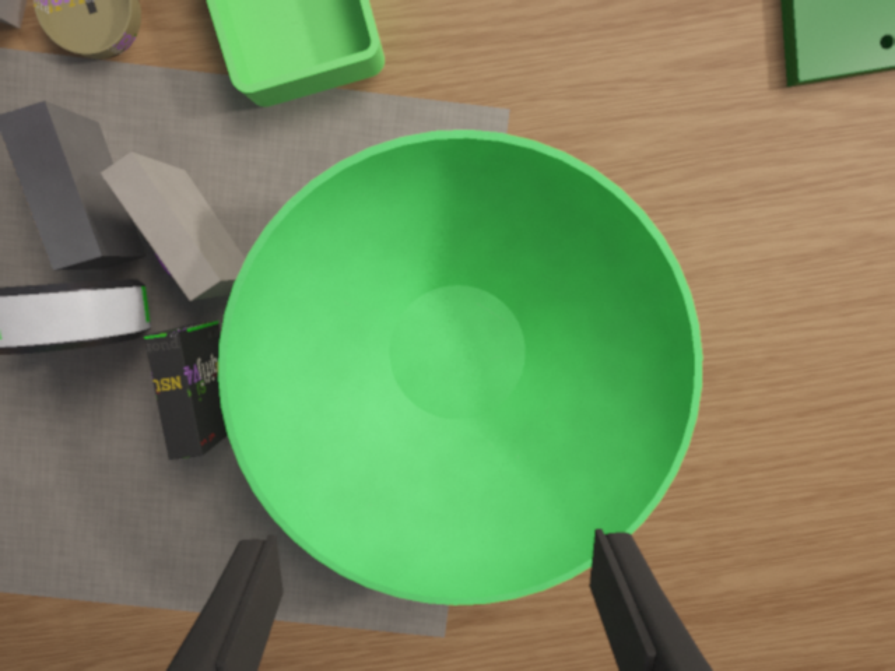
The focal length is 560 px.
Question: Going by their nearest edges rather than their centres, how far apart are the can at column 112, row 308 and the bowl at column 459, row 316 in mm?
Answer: 72

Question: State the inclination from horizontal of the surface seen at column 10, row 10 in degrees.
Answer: 90

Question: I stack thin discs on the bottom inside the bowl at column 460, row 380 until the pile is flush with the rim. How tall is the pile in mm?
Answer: 85

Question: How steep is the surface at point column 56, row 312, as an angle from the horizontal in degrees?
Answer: 28

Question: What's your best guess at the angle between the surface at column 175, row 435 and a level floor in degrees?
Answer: 0

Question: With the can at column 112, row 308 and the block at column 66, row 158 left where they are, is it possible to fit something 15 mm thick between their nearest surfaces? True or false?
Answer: False

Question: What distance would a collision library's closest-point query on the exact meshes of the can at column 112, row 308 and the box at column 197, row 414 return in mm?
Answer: 8

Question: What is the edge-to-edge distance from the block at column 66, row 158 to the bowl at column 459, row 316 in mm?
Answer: 96

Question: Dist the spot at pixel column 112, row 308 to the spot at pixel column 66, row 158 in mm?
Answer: 87

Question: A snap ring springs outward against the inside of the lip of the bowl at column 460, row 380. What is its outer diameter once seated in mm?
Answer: 239

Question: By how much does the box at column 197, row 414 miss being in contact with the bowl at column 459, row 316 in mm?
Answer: 38

